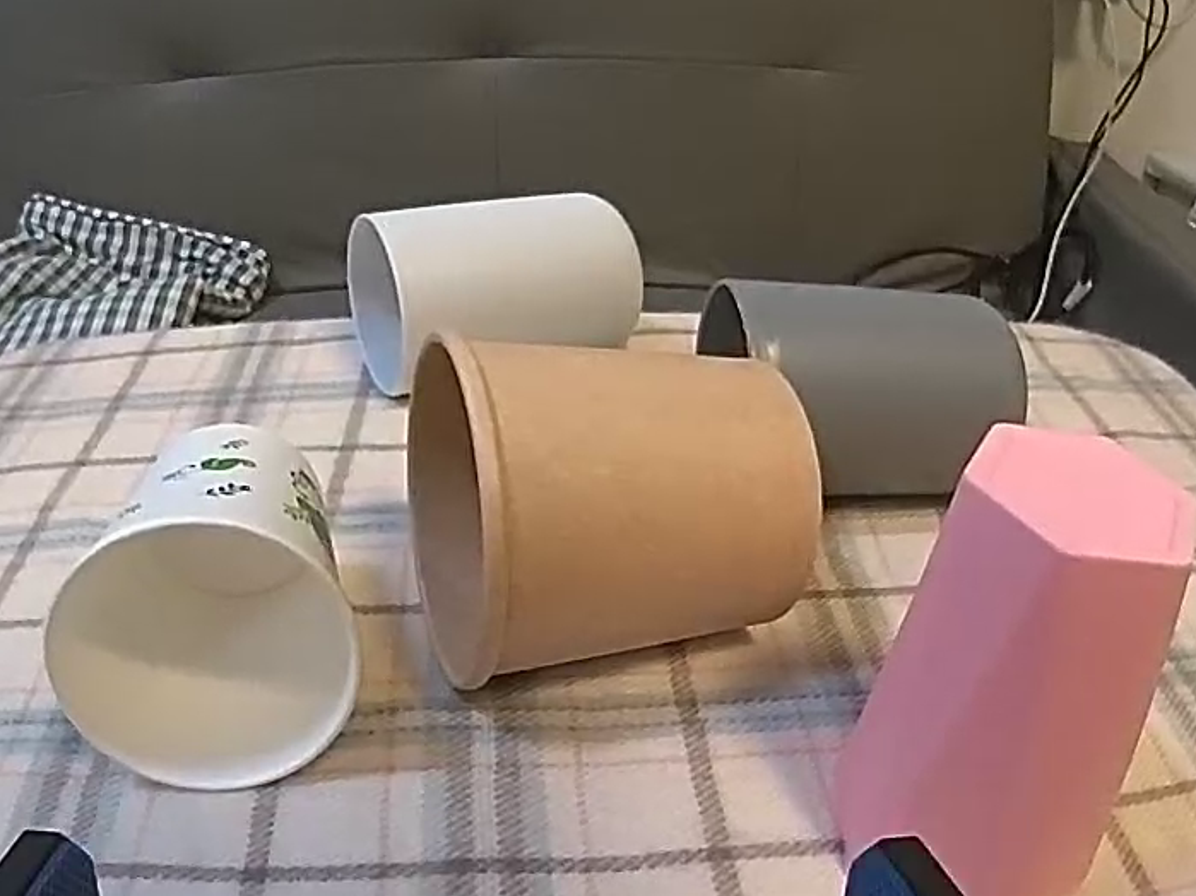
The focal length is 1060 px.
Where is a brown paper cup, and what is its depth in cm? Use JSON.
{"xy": [596, 498], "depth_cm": 22.7}
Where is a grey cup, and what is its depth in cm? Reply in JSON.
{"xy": [900, 383], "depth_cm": 30.0}
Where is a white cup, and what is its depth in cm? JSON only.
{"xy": [197, 645], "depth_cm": 24.2}
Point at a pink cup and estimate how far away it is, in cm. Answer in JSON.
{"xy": [1015, 684], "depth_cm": 17.1}
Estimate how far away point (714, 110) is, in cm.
91.5
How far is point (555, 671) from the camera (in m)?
0.274
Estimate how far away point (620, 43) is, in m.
0.893
